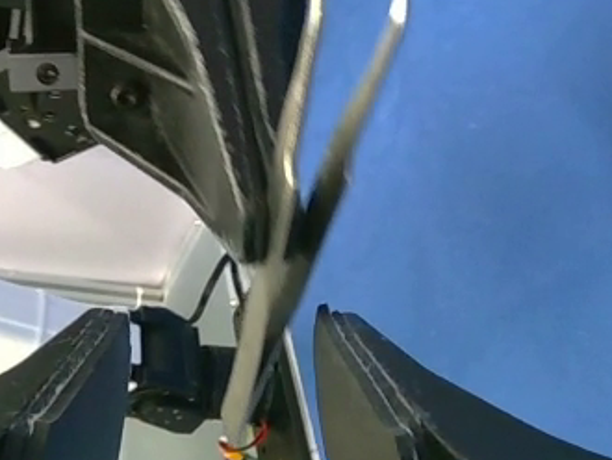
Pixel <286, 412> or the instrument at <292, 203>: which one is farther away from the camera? Of pixel <286, 412> and the instrument at <292, 203>, the one farther from the camera is pixel <286, 412>.
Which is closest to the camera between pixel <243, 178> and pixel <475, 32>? The nearer to the camera, of pixel <243, 178> and pixel <475, 32>, is pixel <243, 178>.
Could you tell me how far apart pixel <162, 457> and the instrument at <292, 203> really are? The Euclidean distance from pixel <162, 457> to the instrument at <292, 203> measures 30.8 in.
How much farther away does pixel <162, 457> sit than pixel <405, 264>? Relative to the camera, pixel <162, 457> is deeper than pixel <405, 264> by 14.0 in.
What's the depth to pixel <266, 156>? By my estimate, pixel <266, 156> is 5.2 in from the camera.
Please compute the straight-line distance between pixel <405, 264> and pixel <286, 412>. The actual distance between pixel <405, 264> and pixel <286, 412> is close to 7.3 in.
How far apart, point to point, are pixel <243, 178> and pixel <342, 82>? A straight line from pixel <243, 178> to pixel <342, 82> would be 19.0 in long.
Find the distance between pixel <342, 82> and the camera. The distance from the camera to pixel <342, 82> is 23.6 in.
